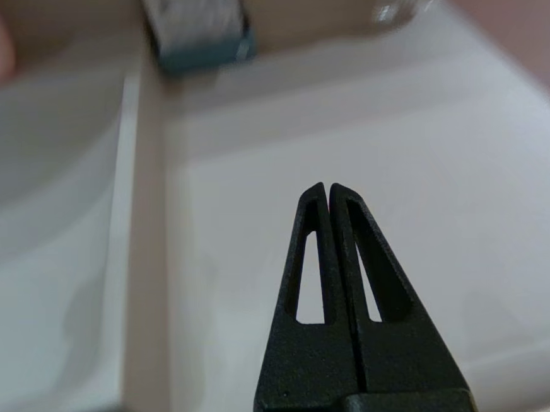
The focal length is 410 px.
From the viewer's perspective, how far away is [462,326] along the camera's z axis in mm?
260

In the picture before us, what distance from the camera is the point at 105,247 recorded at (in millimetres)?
376

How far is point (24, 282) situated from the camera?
391 mm

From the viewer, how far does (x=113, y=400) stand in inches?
8.44

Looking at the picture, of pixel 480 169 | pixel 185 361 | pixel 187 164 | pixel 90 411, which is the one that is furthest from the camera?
pixel 187 164

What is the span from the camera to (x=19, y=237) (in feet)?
1.430

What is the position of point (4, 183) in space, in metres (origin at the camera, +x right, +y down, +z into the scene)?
(-0.293, -0.024, 0.458)

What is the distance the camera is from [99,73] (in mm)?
425

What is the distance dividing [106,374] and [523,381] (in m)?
0.242

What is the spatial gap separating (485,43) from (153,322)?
0.457 metres

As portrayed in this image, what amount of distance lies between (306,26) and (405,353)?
51.4 centimetres

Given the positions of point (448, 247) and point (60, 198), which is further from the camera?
point (60, 198)

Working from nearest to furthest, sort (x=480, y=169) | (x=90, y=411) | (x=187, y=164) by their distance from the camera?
(x=90, y=411) → (x=480, y=169) → (x=187, y=164)

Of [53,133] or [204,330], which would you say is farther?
[53,133]

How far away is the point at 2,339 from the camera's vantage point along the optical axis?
1.158ft

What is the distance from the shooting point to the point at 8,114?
0.425m

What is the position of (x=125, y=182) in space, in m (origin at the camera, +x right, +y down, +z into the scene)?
(-0.115, -0.018, 0.321)

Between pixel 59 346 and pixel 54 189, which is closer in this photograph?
pixel 59 346

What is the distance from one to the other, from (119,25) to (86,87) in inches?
4.51

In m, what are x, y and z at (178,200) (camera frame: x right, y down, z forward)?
(-0.088, -0.005, 0.380)

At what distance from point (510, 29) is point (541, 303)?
529mm

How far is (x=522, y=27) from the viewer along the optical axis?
61.4 centimetres

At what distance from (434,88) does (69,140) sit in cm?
39.0
